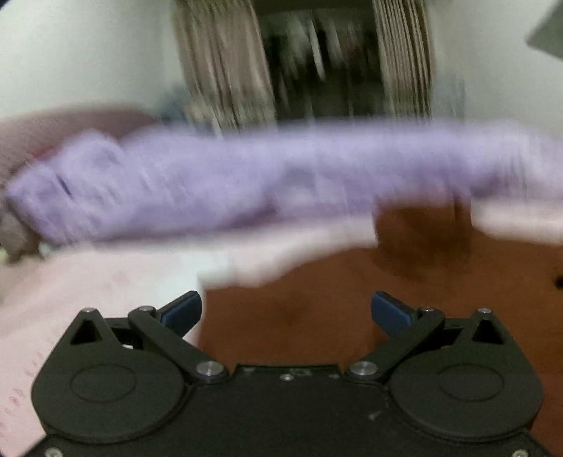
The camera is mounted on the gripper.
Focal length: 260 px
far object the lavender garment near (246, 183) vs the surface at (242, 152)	The surface at (242, 152)
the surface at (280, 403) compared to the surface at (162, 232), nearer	The surface at (280, 403)
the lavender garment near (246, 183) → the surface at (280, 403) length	39.5 centimeters
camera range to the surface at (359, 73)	263.0 centimeters
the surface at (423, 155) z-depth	40.7 centimeters
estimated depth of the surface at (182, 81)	220.3 centimeters
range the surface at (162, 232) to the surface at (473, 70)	248.8 centimeters
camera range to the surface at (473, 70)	151.9 centimeters
